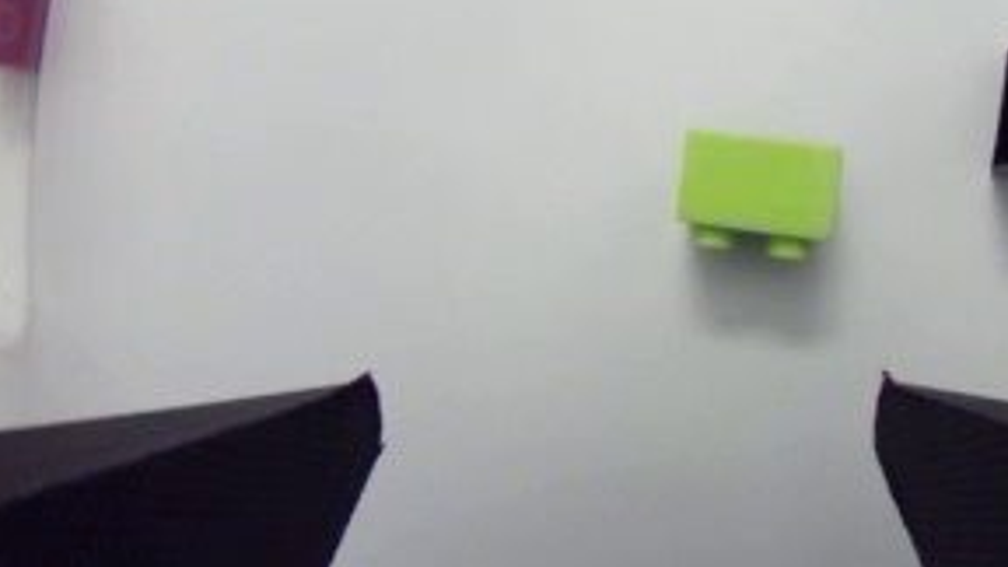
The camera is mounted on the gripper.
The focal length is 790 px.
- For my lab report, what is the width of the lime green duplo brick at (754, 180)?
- Something like 0.02 m.
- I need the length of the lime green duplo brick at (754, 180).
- I'd put the lime green duplo brick at (754, 180) at 0.03 m.
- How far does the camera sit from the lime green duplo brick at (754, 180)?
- It's about 0.16 m away.
